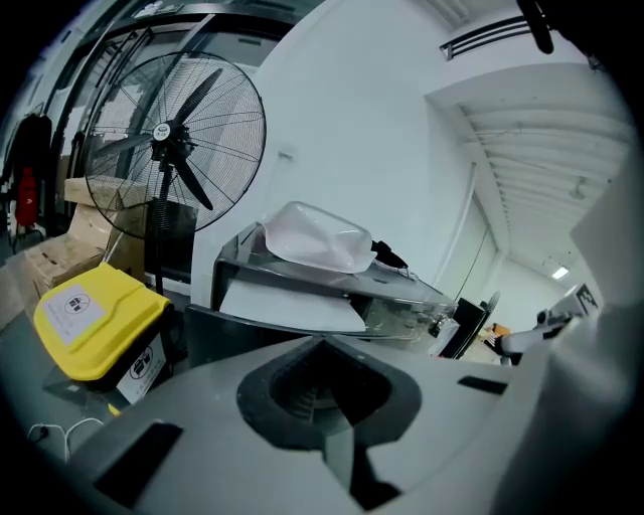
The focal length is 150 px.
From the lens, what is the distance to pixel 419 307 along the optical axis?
254 millimetres

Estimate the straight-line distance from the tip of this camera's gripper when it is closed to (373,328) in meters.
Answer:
0.152

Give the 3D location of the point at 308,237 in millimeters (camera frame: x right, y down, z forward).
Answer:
(-17, -29, 208)

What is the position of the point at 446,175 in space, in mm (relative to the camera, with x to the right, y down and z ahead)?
(1238, -825, 1133)

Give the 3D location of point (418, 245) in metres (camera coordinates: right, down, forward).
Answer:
(0.910, -0.121, 1.277)

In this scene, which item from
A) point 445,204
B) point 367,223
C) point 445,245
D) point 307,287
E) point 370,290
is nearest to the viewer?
point 307,287

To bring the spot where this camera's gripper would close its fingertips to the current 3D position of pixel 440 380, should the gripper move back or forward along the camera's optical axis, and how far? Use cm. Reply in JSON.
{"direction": "back", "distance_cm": 6.7}

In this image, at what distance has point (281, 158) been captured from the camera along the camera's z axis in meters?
0.746

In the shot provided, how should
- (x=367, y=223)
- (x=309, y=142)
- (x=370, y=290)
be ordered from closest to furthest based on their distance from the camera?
(x=370, y=290) < (x=309, y=142) < (x=367, y=223)

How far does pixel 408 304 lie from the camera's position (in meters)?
0.238

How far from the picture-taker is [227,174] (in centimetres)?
51.4

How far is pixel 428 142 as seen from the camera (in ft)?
3.146

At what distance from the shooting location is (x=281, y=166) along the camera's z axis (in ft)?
2.496

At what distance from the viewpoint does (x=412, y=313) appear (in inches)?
9.90

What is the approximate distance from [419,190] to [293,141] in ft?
3.451

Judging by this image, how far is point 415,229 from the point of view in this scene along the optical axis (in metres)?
1.202

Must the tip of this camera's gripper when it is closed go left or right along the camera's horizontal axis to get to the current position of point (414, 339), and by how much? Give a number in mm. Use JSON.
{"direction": "right", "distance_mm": 204}

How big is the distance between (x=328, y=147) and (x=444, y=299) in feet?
3.122

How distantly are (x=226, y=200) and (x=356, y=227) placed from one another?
1.832 ft

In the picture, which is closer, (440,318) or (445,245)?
(440,318)

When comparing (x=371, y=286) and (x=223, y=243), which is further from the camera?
(x=223, y=243)

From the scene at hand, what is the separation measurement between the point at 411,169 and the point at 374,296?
50.01 inches

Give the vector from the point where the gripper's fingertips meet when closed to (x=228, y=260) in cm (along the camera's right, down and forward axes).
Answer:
(-11.1, -5.2, 4.5)

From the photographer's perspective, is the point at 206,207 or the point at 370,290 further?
the point at 206,207

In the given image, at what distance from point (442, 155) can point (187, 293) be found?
2.569 meters

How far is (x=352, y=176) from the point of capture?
2.940ft

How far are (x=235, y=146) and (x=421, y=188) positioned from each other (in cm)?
134.7
